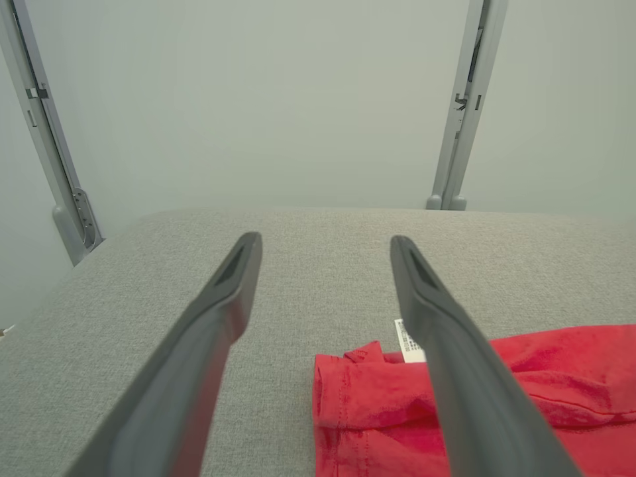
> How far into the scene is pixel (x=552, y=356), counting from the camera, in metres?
Around 0.256 metres.
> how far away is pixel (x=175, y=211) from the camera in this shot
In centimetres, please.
The depth is 51.5 centimetres.
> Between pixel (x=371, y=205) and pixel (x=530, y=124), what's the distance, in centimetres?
I get 43.6 centimetres.
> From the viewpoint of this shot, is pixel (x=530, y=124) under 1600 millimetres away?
Yes
